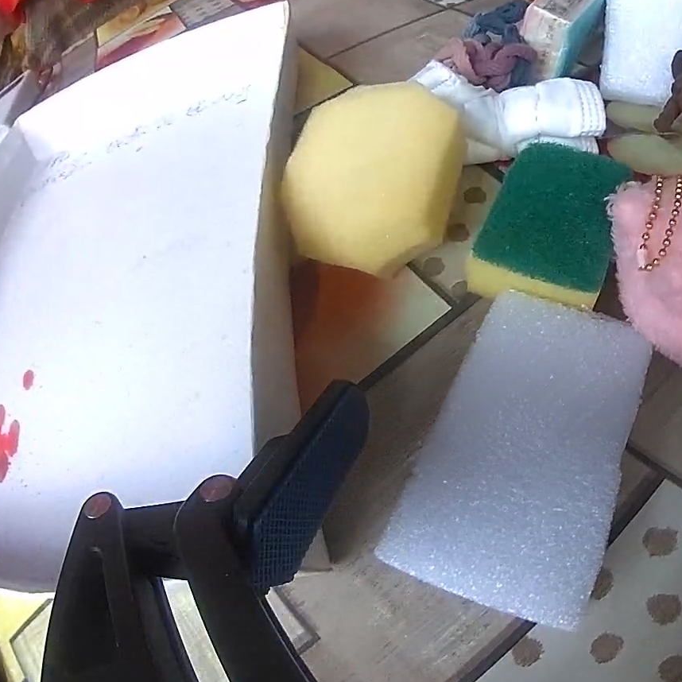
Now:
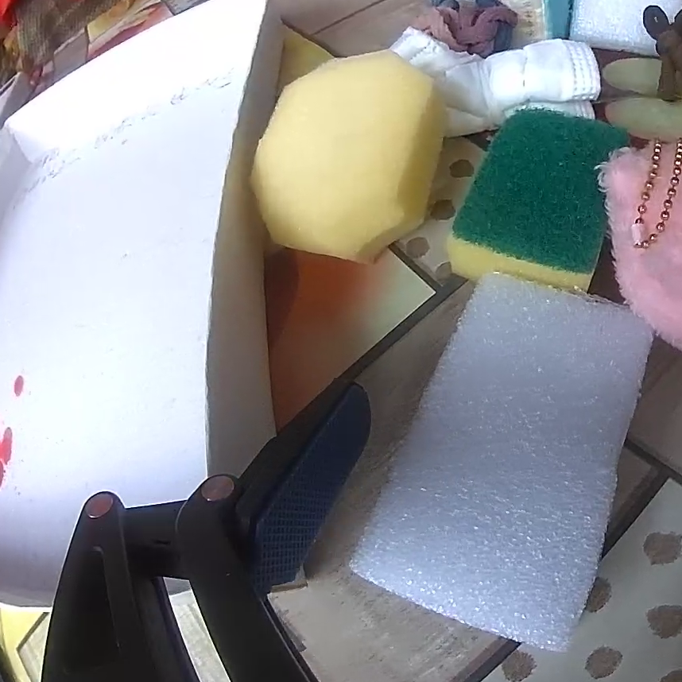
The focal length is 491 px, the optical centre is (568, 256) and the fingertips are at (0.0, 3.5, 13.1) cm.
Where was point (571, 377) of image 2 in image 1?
[580, 384]
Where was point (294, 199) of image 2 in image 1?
[324, 215]
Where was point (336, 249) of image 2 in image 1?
[361, 264]
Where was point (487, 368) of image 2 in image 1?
[504, 374]
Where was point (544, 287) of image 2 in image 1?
[554, 304]
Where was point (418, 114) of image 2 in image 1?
[444, 142]
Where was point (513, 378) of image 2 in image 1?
[527, 384]
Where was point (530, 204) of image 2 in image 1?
[543, 230]
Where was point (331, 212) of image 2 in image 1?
[359, 229]
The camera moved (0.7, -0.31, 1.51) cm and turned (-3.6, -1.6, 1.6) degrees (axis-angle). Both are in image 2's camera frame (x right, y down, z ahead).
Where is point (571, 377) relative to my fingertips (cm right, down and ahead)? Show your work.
Match in image 1: (580, 384)
Lens distortion: small
Corrected for the turn = (580, 384) rotated by (3.6, 1.6, -1.6) degrees = (597, 351)
Parallax in x = 597 − 571 = 26 px
Pixels from centre = 597 − 568 = 29 px
Depth = (focal length × move right − pixels from centre × move ahead) / parallax = (491 × 0.7 − 29 × 1.51) / 26 = (343.7 − 43.79) / 26 = 299.91 / 26 = 11.5 cm
Right of the camera = (x − centre x) × depth / focal length = (571 − 568) × 11.5 / 491 = 0.1 cm
Down from the camera = (y − centre y) × depth / focal length = (377 − 256) × 11.5 / 491 = 2.8 cm
From the fingertips = (right, down, depth) − fingertips = (0.1, 2.8, 11.5) − (0.0, 3.5, 13.1) = (0.1, -0.7, -1.6) cm
Is that point where the fingertips would close? yes
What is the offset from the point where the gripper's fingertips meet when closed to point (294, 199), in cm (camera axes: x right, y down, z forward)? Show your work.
Match in image 1: (324, 215)
Lens distortion: too large to triangulate
Estimated depth ≈ 13.3 cm
Right of the camera ≈ -8.4 cm
Down from the camera ≈ -1.8 cm
From the fingertips = (right, down, depth) − fingertips = (-8.4, -1.8, 13.3) − (0.0, 3.5, 13.1) = (-8.4, -5.3, 0.2) cm
Is that point where the fingertips would close? no
